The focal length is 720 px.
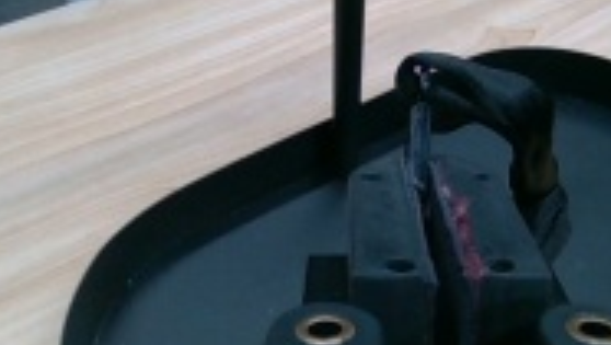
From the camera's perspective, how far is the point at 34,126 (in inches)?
14.66

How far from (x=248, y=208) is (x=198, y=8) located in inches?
6.65

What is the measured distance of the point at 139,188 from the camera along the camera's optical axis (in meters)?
0.342

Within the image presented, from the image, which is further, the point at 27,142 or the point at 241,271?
the point at 27,142

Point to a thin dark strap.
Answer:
(481, 96)

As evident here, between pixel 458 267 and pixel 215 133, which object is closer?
pixel 458 267

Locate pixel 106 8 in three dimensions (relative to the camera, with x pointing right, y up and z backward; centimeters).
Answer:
(-12.0, 10.0, -44.2)

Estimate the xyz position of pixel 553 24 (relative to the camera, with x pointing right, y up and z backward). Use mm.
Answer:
(149, 89, -420)

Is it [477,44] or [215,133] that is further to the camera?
[477,44]

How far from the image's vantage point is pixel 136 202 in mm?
337

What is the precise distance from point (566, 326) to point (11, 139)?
344 millimetres

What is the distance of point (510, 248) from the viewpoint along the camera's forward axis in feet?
0.276

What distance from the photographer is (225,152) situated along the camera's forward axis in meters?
0.357

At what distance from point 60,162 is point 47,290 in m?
0.075

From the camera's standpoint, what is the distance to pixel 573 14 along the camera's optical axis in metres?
0.427

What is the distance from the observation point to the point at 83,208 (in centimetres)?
33.5

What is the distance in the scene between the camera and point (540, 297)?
3.06 inches
